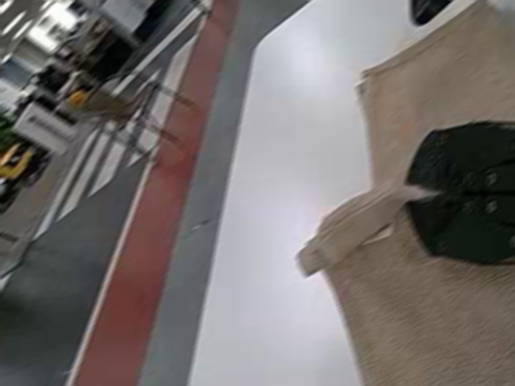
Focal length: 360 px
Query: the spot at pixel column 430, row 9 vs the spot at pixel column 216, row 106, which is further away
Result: The spot at pixel column 216, row 106
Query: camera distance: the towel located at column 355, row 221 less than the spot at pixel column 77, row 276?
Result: Yes
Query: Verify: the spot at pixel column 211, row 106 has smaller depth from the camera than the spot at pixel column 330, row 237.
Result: No
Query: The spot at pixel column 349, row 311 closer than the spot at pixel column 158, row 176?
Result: Yes
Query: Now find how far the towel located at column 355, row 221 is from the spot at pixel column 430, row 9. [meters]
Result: 0.21 m
